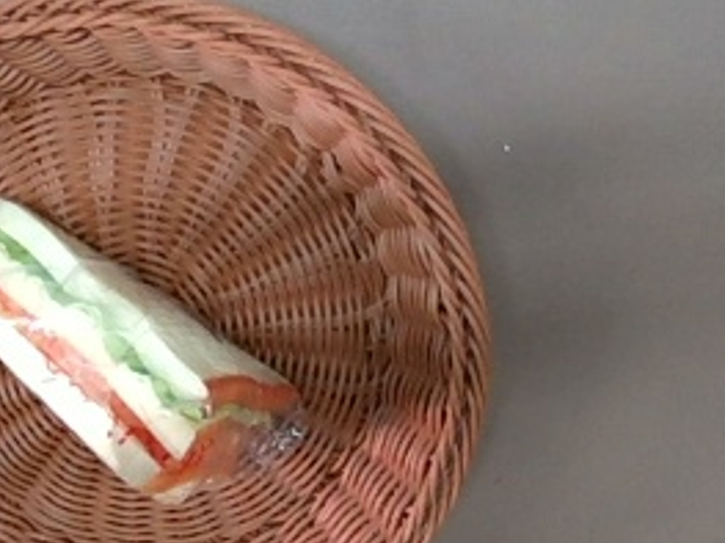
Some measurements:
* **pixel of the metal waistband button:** No metal waistband button in view.
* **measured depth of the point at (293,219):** 459 mm.
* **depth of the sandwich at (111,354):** 379 mm.
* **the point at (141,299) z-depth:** 406 mm.
